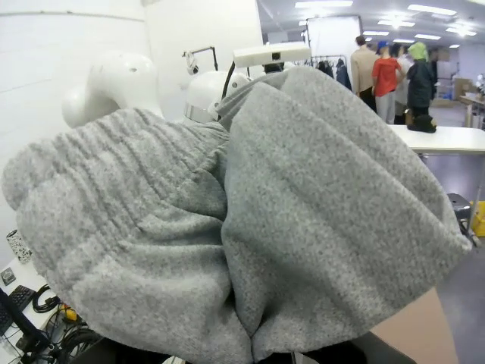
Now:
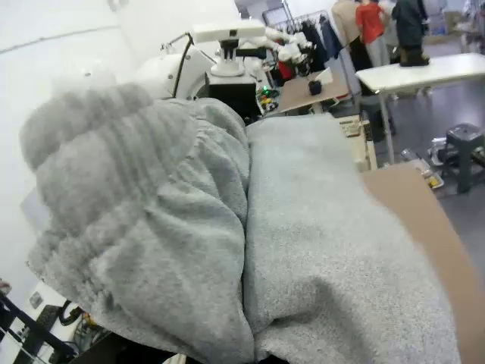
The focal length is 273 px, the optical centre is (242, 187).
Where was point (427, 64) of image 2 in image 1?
[434, 131]
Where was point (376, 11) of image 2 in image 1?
[393, 67]
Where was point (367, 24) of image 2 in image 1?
[381, 78]
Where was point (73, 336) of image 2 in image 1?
[45, 325]
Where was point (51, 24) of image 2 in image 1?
[81, 0]
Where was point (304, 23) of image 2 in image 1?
[321, 63]
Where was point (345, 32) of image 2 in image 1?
[359, 80]
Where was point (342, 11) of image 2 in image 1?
[360, 60]
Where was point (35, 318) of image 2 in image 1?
[8, 295]
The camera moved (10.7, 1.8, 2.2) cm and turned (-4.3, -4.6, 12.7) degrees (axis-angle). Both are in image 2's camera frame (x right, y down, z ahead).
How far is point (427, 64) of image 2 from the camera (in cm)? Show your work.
In image 1: (434, 131)
Lens distortion: too large to triangulate
Depth by eye ≈ 150.1 cm
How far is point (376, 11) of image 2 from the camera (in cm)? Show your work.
In image 1: (393, 67)
Lens distortion: too large to triangulate
Depth by eye ≈ 280.8 cm
